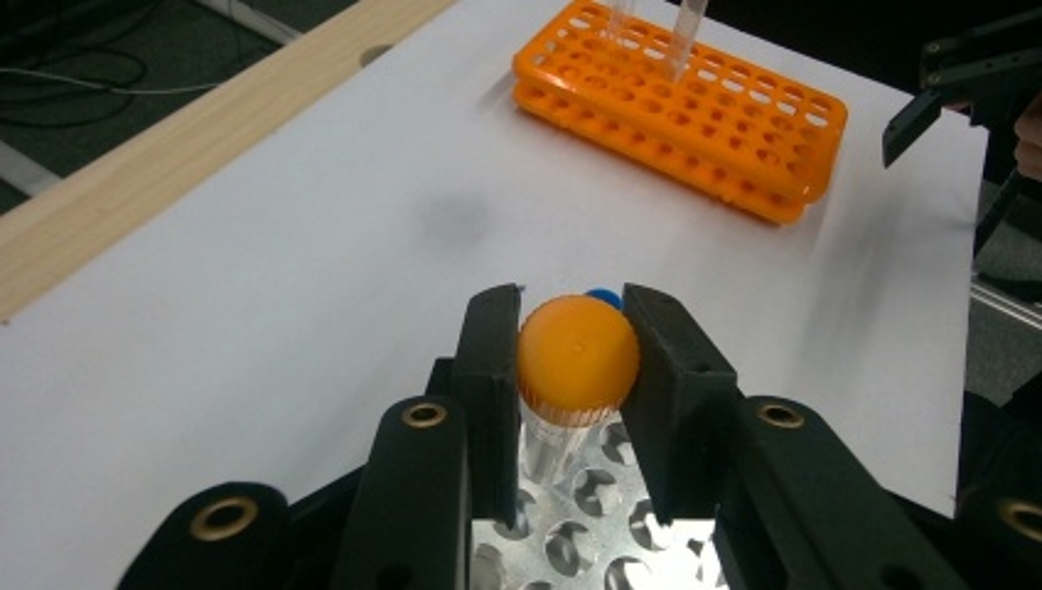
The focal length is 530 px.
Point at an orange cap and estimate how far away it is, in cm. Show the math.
Position in the image: (576, 340)
Edge pixels: (578, 296), (578, 426)
Apparent span = 426 - 296 = 130 px
Real span ≈ 2.2 cm
Distance = focal length · real span / apparent span = 530 · 2.2 / 130 = 9.0 cm
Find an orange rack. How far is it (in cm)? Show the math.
Position in the image: (736, 129)
Edge pixels: (528, 44), (829, 170)
Apparent span = √((829 - 528)² + (170 - 44)²) = 326 px
Real span ≈ 23.8 cm
Distance = focal length · real span / apparent span = 530 · 23.8 / 326 = 38.7 cm
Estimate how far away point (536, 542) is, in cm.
19.2
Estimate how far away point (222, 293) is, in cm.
31.8
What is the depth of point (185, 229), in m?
0.339
